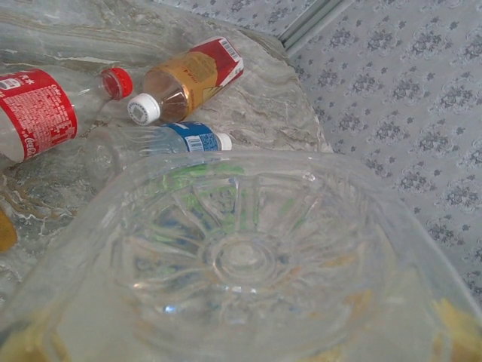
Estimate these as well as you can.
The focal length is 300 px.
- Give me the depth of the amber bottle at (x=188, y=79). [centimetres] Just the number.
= 32.9
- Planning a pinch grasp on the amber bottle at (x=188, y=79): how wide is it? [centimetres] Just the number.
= 6.0
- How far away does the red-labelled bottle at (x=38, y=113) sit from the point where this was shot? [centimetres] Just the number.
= 21.7
